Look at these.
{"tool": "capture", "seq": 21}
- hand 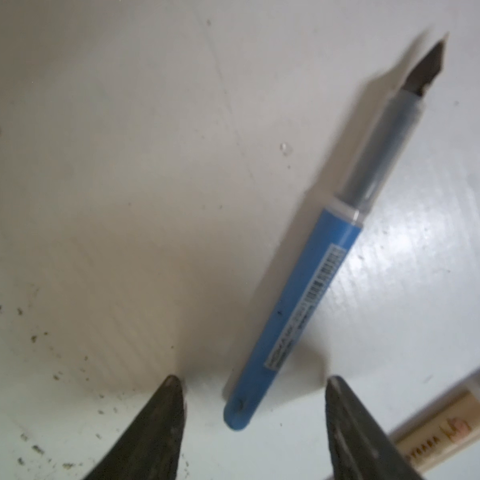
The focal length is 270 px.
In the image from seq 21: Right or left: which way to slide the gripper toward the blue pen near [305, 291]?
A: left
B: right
B
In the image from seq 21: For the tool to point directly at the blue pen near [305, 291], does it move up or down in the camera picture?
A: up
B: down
A
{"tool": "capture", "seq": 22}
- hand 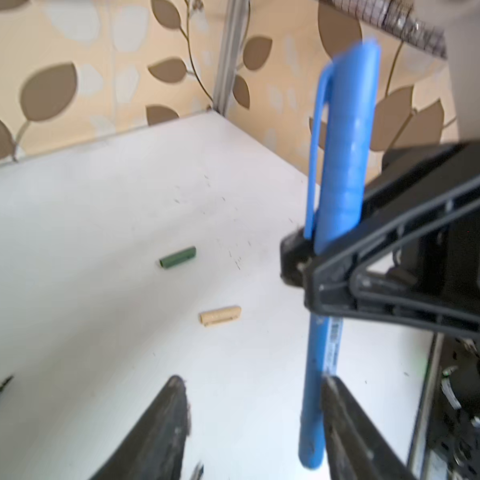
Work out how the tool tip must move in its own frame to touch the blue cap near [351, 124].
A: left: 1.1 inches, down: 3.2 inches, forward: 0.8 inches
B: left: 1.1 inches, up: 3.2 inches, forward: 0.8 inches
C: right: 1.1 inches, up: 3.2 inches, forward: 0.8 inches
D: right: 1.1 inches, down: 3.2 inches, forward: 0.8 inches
C
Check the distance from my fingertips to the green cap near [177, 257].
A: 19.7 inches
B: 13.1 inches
B
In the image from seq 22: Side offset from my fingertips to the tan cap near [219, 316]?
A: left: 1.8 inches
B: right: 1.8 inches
A
